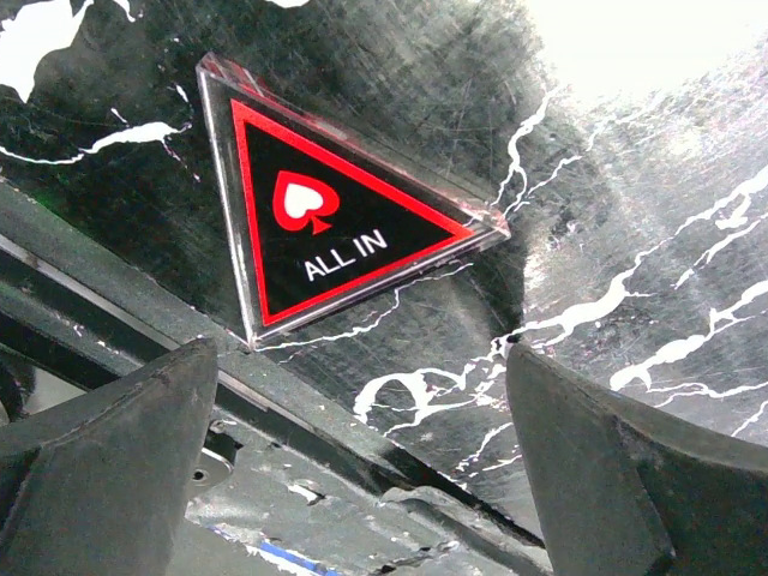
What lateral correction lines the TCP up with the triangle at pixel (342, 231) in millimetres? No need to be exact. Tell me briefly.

Close to 3 millimetres left.

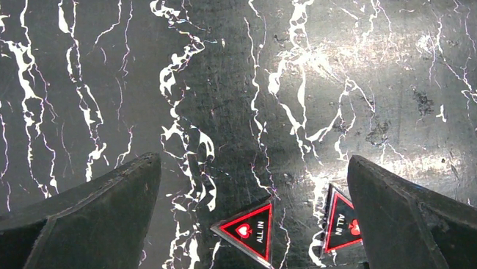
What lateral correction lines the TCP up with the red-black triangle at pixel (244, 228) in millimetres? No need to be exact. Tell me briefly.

Close to 10 millimetres left.

